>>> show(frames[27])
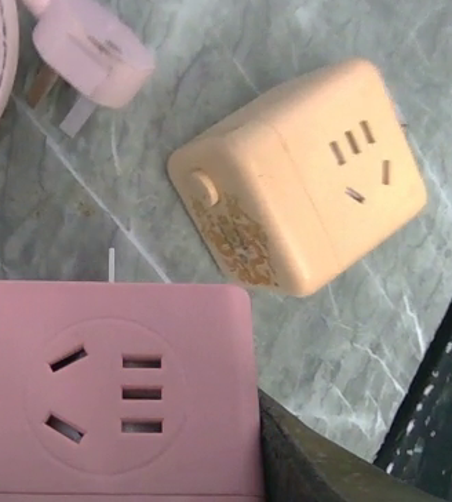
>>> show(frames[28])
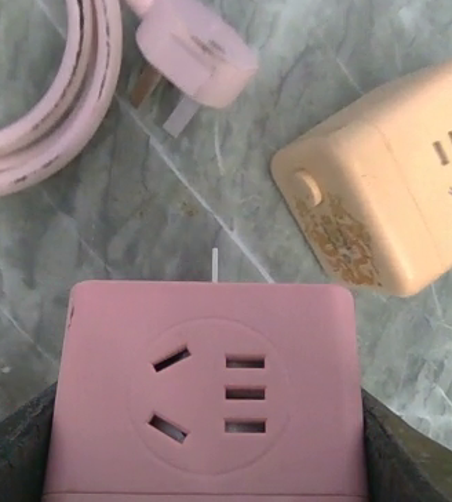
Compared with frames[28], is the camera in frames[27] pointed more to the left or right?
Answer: right
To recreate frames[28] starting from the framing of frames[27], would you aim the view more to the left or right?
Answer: left
